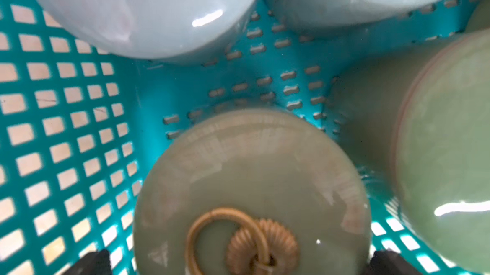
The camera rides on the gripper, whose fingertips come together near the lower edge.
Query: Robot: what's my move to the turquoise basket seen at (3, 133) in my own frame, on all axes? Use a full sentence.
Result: Expressed in the hand's own frame, the displacement to the turquoise basket is 7.9 cm left, 3.7 cm up and 1.9 cm forward.
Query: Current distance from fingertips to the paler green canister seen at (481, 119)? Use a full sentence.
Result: The gap between the jaw tips and the paler green canister seen at (481, 119) is about 8.8 cm.
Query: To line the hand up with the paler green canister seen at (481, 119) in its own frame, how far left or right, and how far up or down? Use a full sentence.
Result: To line the gripper up with the paler green canister seen at (481, 119) in its own frame, it should move 7.3 cm right and 4.6 cm up.
